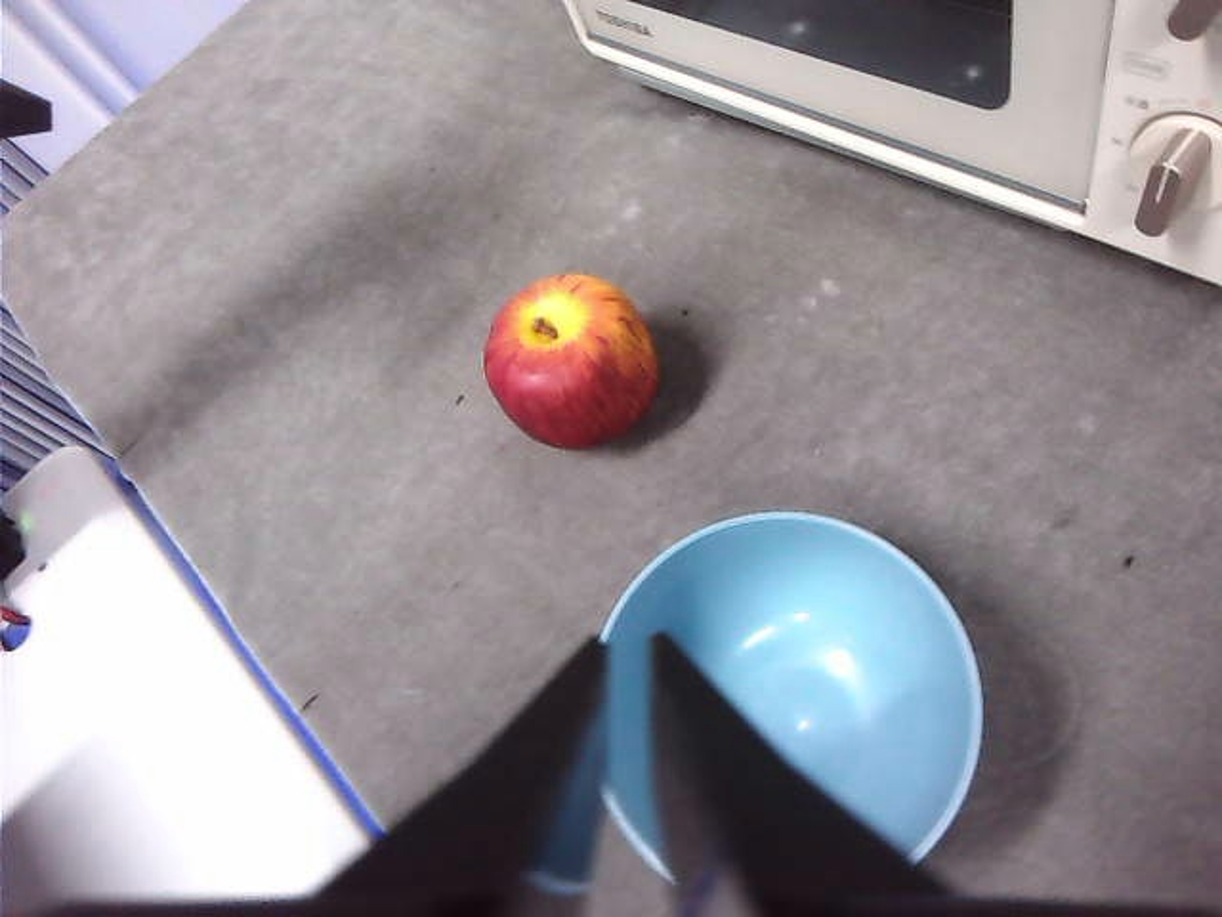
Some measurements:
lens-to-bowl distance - 31.7 cm
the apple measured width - 7.1 cm
